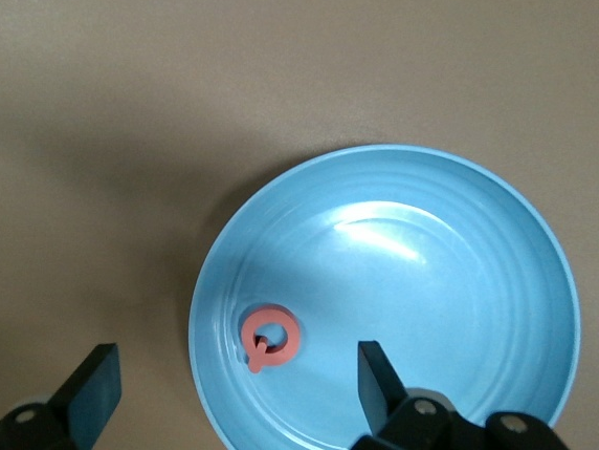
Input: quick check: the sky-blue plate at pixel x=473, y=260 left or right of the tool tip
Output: Right.
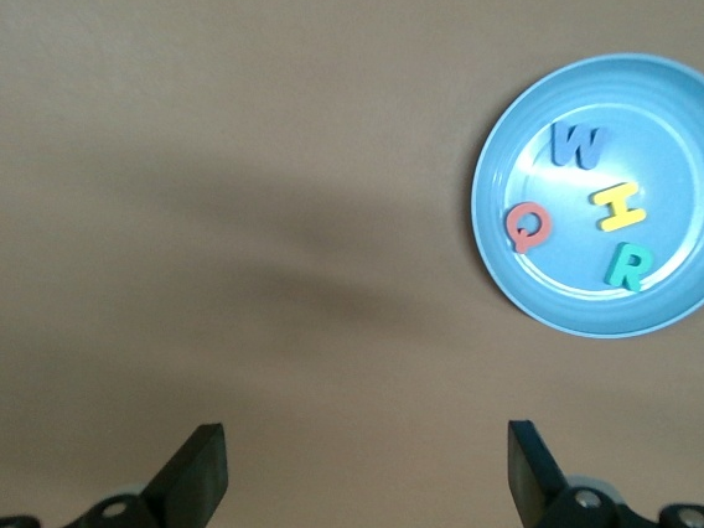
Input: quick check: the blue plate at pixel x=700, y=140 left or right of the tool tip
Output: Right.
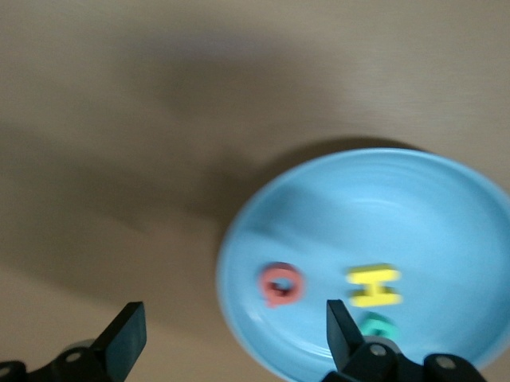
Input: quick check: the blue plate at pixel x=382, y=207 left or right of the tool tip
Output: Right.
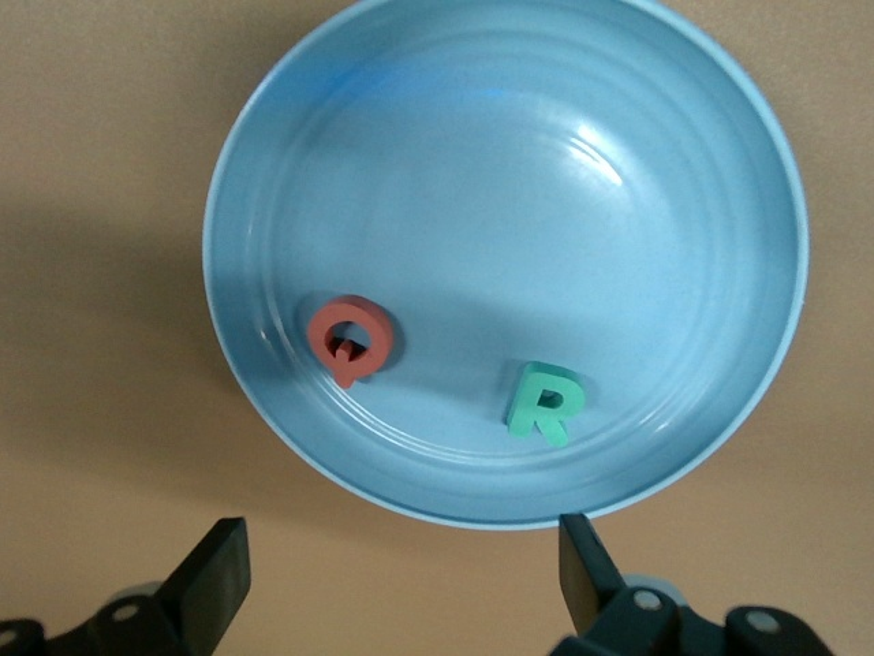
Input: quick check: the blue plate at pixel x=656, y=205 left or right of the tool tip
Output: Right.
